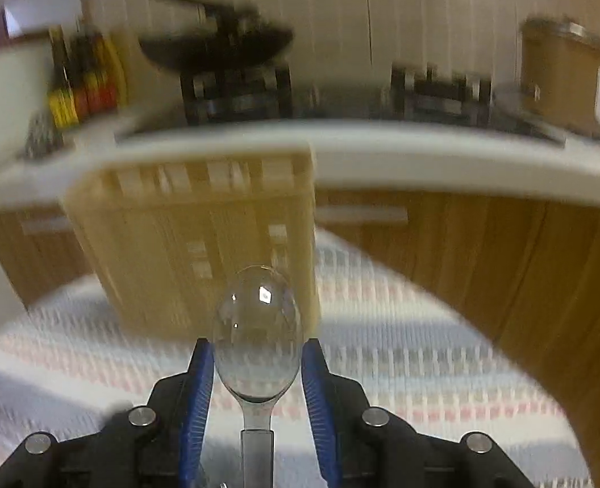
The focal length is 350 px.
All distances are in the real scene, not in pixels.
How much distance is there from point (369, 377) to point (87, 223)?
0.245 metres

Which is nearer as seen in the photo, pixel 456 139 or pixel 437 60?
pixel 456 139

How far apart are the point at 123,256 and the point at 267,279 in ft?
0.531

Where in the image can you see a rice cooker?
(565,74)

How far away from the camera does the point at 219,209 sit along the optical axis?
0.688 feet

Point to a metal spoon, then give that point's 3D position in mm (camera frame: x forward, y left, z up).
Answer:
(259, 330), at (121, 14, -31)

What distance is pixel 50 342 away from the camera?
28.7 centimetres

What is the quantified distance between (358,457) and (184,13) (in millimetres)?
1046

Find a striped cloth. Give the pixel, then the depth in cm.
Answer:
[431, 352], 27.0 cm

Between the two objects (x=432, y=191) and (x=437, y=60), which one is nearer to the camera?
(x=432, y=191)

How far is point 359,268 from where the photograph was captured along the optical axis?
364 mm

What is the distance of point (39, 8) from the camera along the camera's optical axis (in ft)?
2.254

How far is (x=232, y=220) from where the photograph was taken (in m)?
0.215

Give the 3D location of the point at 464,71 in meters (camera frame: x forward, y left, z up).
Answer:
(0.830, -0.478, 0.490)

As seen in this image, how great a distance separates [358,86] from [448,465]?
848mm

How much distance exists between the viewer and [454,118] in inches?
19.74

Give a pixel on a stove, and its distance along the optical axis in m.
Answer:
(237, 104), 0.599 m

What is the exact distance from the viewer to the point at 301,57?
85.3 cm

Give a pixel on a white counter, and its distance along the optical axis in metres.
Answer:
(431, 148), 0.382 metres

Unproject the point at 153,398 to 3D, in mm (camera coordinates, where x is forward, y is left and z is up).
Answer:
(82, 39, -42)

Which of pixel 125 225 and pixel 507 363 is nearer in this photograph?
pixel 125 225

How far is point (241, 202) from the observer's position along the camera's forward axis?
0.678 feet
